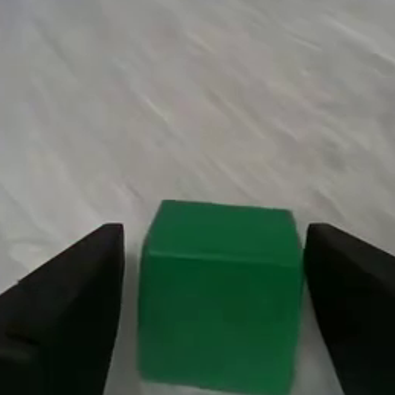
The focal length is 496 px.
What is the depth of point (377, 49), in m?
0.139
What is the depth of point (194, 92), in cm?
13.6
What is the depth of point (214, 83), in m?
0.137
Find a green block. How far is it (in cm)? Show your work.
Location: (218, 290)
Opposite edges: (212, 389), (227, 205)
Span in pixels = √((227 - 212)² + (389 - 205)²) = 185 px
Physical span ≈ 3.7 cm
Distance = focal length × physical span / span in pixels = 496 × 3.7 / 185 = 9.9 cm
